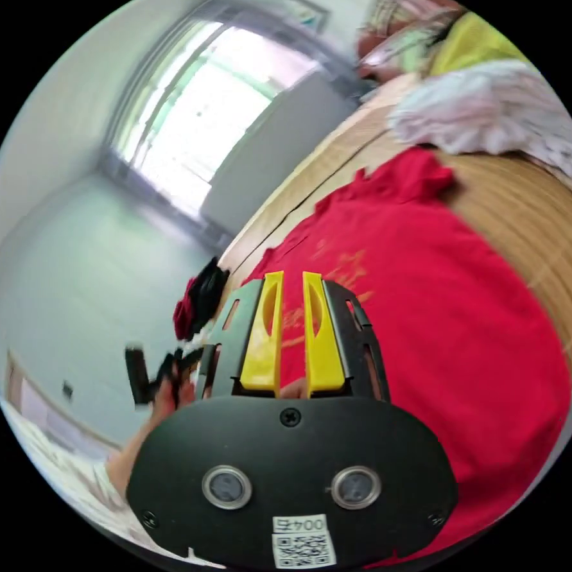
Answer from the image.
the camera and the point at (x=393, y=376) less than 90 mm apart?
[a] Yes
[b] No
[b] No
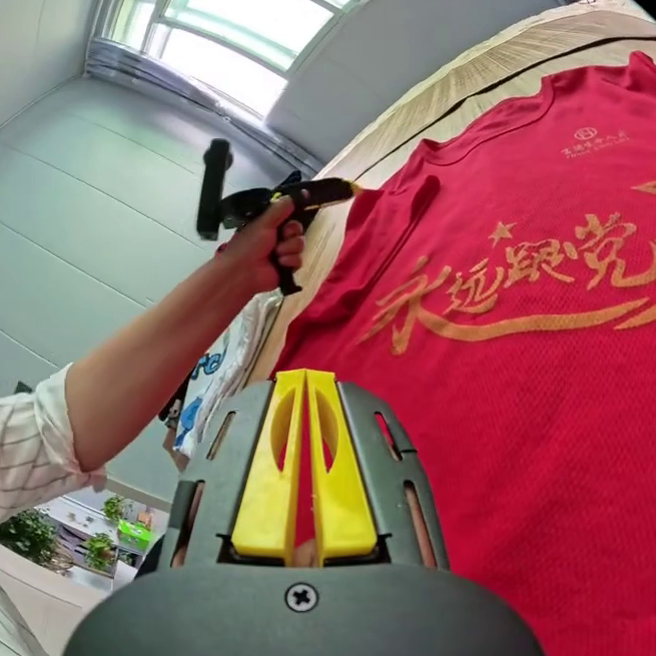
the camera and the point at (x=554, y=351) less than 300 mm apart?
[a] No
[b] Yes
[b] Yes
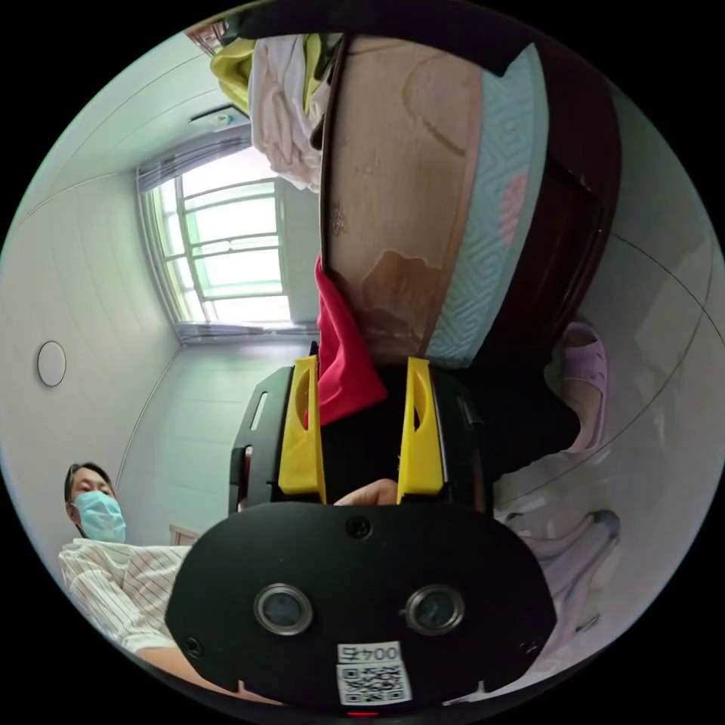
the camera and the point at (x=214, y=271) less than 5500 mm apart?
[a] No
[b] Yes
[b] Yes
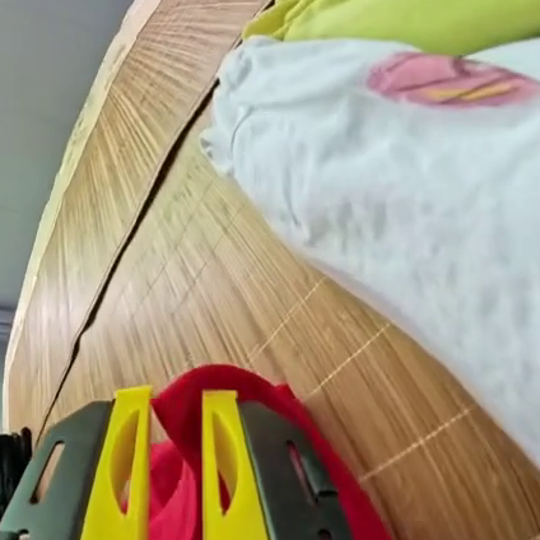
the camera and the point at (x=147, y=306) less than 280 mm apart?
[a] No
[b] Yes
[a] No
